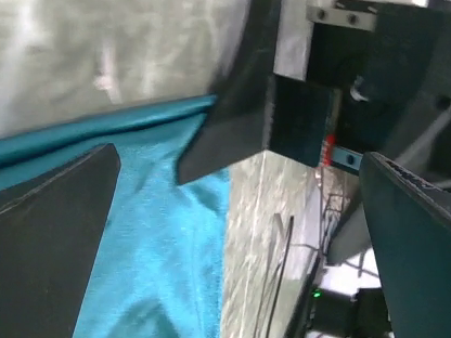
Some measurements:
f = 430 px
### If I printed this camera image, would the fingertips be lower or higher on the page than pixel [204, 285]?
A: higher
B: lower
A

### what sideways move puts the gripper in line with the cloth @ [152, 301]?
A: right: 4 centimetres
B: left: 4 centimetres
B

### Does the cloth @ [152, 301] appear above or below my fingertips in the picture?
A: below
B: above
A

